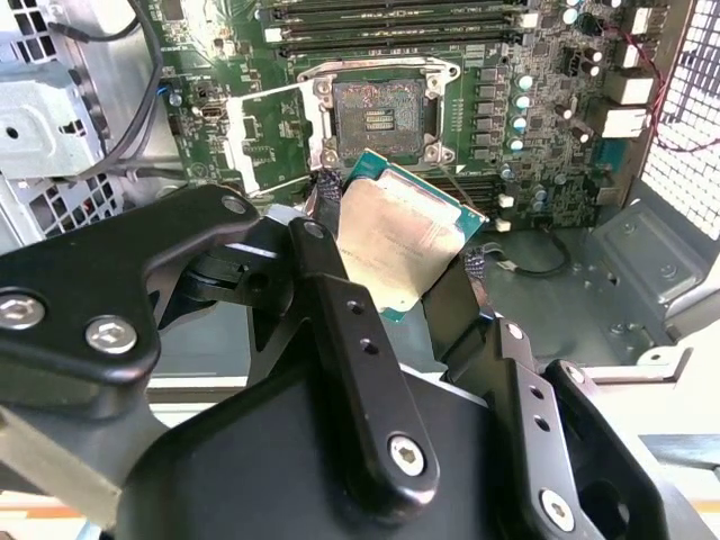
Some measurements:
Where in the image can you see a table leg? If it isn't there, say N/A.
N/A
